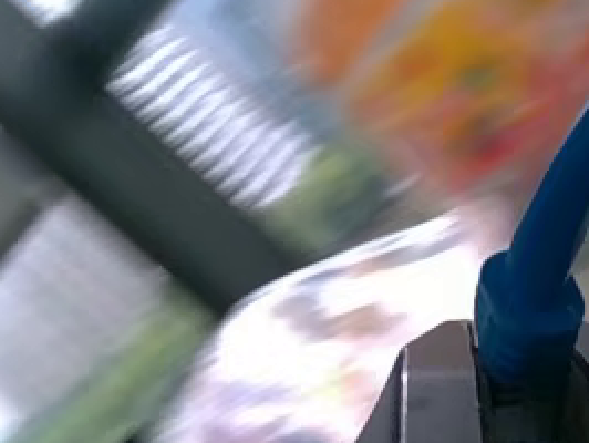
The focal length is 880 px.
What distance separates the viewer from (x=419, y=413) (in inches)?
2.95

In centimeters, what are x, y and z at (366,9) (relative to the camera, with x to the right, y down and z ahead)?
(3.2, -9.2, 39.4)

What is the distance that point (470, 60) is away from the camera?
1.303 feet

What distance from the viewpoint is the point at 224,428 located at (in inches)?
21.24

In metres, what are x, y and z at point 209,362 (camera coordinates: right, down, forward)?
(-0.059, 0.101, 0.633)

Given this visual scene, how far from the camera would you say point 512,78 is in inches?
15.70

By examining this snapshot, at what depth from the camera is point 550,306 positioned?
0.079 m

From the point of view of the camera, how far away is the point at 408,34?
0.395 metres

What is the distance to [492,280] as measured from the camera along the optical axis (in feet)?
0.273

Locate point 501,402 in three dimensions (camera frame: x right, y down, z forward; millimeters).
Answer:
(21, 18, 85)

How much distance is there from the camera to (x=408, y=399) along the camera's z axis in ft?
0.252

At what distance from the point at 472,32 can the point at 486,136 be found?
4.7 cm

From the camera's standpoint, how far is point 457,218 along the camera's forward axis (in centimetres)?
39.8
